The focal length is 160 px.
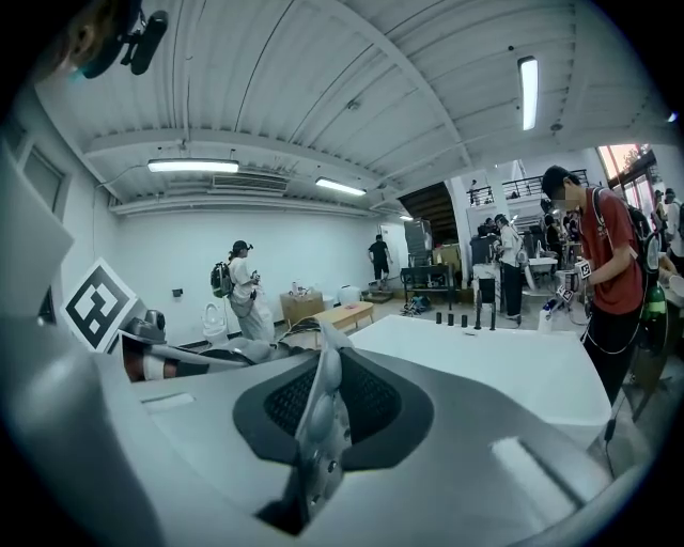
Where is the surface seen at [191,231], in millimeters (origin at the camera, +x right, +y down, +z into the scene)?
(-2688, -705, 2263)

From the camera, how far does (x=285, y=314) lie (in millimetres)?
3106

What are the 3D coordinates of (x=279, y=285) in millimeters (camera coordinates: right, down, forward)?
(-1305, 333, 3317)

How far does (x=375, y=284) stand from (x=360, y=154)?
379.8cm

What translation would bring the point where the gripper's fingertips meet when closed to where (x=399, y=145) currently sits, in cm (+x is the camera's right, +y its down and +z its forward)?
(93.6, -202.8, 199.7)

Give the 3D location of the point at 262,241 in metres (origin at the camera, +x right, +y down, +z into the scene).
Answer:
(-1.609, -0.582, 3.111)

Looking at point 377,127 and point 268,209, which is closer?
point 377,127

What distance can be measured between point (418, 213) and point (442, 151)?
7.942 ft

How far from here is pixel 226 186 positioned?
205.2 cm

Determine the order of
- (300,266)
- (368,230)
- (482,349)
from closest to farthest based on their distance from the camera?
(482,349) < (300,266) < (368,230)

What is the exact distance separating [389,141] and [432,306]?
303.8cm

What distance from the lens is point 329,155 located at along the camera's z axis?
2232mm

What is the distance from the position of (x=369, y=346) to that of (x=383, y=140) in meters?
2.677

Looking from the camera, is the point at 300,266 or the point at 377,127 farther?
the point at 300,266

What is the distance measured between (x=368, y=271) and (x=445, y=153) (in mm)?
3702

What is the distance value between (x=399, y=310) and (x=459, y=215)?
245.9 centimetres

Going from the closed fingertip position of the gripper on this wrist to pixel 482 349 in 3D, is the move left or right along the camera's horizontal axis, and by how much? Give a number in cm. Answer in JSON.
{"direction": "right", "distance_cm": 84.9}

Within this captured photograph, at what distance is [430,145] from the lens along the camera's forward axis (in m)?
2.058

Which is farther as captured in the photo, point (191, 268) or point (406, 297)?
point (406, 297)

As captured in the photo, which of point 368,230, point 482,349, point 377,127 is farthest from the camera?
point 368,230

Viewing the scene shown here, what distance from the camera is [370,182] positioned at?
9.801 ft

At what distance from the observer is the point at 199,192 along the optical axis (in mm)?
2042

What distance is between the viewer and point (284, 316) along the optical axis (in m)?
3.170

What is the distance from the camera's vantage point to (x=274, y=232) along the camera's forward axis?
128.72 inches

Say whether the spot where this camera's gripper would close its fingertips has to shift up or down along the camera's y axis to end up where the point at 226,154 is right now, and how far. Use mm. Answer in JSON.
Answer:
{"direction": "up", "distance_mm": 1689}

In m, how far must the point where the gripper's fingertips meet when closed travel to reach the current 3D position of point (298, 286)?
3.063

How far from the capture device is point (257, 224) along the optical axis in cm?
304.0
